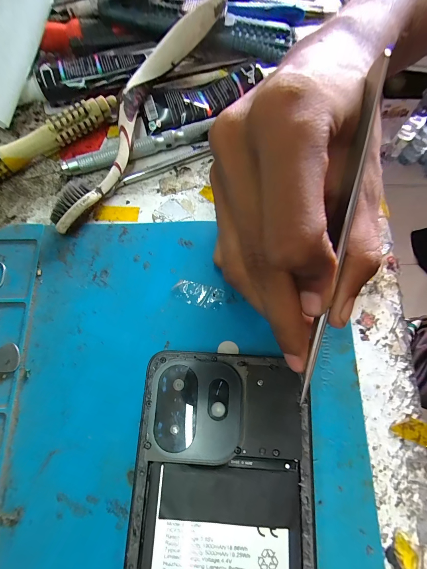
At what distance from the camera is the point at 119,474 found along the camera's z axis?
0.103 m

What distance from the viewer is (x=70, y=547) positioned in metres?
0.091

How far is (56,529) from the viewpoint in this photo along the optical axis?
0.305 ft

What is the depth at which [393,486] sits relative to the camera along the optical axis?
10.3 centimetres

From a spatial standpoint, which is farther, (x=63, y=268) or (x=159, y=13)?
(x=159, y=13)

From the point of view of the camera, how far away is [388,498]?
0.331 feet

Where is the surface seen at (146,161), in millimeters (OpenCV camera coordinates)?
(-43, -74, 173)

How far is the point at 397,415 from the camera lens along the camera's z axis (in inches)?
4.48

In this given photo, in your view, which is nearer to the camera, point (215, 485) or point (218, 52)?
point (215, 485)

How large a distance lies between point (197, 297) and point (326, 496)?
0.109 meters

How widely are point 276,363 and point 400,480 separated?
0.074 meters

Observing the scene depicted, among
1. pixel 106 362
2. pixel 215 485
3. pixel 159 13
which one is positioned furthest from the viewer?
pixel 159 13

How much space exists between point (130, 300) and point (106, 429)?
0.211ft

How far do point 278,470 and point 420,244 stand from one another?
131.7 centimetres

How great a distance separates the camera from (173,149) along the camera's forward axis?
17.5 cm

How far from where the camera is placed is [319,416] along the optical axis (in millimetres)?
113

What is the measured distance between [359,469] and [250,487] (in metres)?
0.050

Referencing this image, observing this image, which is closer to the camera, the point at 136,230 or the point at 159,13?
the point at 136,230

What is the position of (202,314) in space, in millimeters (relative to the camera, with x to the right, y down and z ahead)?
(-7, 18, 133)

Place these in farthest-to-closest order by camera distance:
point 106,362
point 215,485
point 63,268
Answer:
point 63,268 > point 106,362 > point 215,485

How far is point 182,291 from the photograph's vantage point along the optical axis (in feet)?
0.449

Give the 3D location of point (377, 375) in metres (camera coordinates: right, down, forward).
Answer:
(0.079, 0.046, 0.121)
